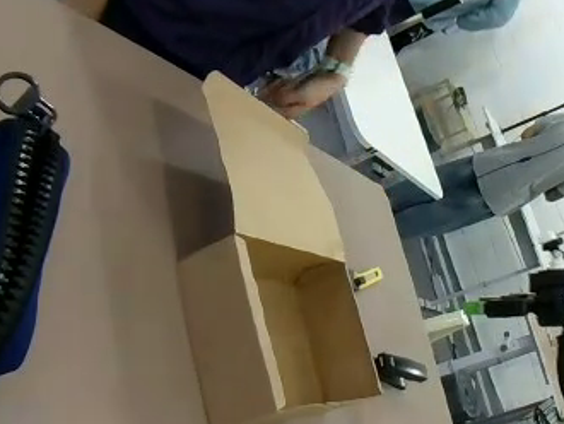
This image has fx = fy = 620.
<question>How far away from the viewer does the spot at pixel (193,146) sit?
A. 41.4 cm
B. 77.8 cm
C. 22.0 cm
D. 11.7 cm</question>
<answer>B. 77.8 cm</answer>
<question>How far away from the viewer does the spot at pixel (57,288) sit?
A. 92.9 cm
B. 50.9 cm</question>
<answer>B. 50.9 cm</answer>
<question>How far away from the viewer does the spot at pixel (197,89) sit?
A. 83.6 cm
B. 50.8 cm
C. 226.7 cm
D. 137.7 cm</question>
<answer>A. 83.6 cm</answer>
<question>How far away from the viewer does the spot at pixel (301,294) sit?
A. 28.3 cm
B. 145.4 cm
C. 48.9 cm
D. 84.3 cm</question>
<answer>D. 84.3 cm</answer>
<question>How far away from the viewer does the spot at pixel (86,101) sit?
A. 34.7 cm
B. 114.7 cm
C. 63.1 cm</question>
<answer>C. 63.1 cm</answer>
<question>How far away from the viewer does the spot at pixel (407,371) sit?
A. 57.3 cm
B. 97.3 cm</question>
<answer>B. 97.3 cm</answer>
